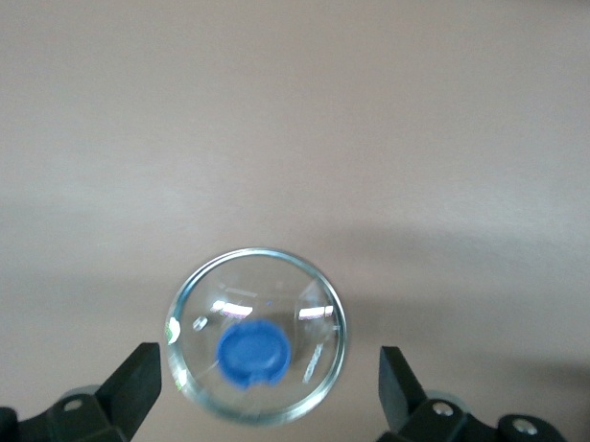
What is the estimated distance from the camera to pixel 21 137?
0.353 m

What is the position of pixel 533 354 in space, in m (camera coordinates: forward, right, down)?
(0.360, 0.234, 0.131)

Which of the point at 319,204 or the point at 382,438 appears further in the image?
the point at 319,204

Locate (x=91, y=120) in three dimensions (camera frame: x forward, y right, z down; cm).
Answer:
(35.4, -19.5, -9.6)

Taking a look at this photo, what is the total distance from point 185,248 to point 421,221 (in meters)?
0.229

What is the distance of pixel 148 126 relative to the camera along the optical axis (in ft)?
1.165

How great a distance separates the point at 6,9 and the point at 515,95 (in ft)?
1.623

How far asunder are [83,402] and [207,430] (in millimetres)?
292

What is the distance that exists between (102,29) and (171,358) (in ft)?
1.059

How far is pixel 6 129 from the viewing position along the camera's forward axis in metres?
0.353

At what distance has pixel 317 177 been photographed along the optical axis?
1.173 feet

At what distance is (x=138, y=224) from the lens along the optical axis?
13.95 inches

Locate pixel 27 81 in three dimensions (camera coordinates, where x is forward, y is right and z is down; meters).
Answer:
(0.353, -0.256, -0.133)

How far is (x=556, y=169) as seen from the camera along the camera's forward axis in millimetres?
362

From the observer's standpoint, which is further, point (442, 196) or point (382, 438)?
point (442, 196)

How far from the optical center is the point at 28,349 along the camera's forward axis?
0.352m

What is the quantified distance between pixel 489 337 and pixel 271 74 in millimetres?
332

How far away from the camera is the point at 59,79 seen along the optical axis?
354 mm

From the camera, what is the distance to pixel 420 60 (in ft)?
1.181

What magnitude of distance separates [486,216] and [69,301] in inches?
16.21
